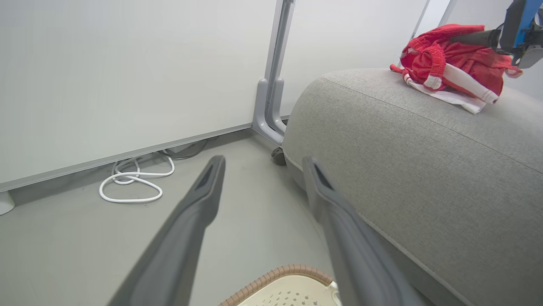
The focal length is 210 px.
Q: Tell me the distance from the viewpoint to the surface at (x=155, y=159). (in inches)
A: 24.7 inches
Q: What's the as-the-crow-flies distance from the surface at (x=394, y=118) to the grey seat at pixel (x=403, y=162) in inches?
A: 2.9 inches
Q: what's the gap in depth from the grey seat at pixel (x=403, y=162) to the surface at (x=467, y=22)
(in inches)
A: 29.1 inches
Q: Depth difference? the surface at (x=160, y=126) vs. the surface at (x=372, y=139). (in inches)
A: 7.1 inches
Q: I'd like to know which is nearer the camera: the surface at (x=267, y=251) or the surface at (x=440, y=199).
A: the surface at (x=440, y=199)
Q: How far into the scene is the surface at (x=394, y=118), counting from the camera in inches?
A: 13.5 inches
